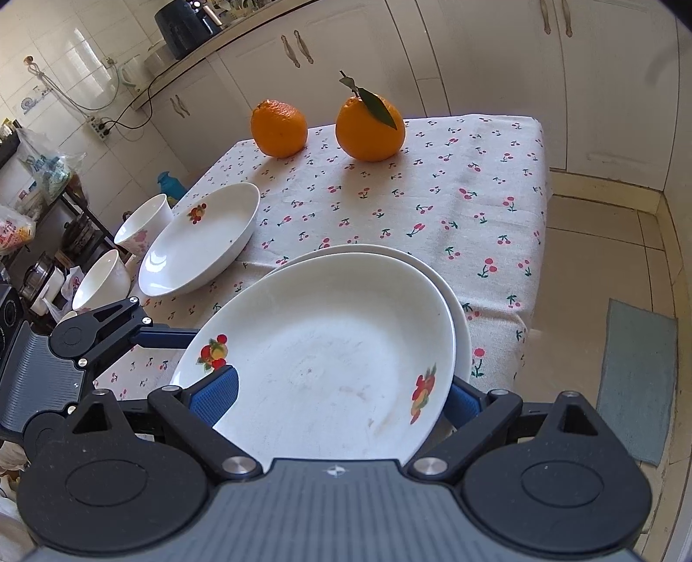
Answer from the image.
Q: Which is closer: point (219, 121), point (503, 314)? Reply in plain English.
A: Point (503, 314) is the nearer one.
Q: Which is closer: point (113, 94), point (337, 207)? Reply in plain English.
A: Point (337, 207) is the nearer one.
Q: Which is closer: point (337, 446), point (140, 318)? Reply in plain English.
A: Point (337, 446) is the nearer one.
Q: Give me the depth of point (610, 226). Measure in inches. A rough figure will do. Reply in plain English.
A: About 30 in from the camera.
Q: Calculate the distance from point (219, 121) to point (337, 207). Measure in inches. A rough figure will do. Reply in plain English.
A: Roughly 56 in in a straight line.
